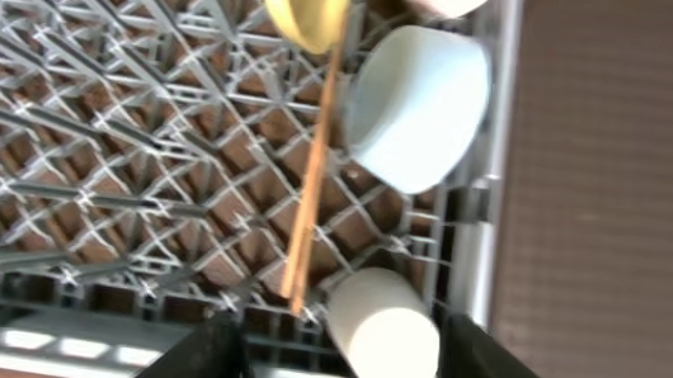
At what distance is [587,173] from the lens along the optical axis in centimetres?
37.8

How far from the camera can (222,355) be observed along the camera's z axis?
0.082 meters

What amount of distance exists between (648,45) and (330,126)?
0.317 m

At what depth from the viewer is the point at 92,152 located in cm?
35.8

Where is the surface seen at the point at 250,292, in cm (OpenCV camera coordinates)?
(-7.2, 8.7, 34.6)

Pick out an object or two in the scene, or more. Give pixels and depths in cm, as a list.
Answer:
- cup (384, 335): 26.0 cm
- chopsticks (311, 190): 33.5 cm

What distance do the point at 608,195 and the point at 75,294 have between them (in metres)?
0.476

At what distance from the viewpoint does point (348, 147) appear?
0.298m

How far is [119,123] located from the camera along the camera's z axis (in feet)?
1.123

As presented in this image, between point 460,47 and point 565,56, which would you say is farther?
point 565,56

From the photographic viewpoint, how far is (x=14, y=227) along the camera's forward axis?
34.8cm

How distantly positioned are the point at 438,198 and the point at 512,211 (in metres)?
0.073

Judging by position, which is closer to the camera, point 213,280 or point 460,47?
point 460,47

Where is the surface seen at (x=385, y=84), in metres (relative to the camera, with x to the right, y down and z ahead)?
(0.032, -0.069, 0.272)

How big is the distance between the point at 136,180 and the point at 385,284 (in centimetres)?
22.8

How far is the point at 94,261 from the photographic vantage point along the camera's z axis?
34.7cm

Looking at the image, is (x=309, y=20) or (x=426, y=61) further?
(x=309, y=20)

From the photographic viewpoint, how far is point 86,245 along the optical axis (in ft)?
1.135
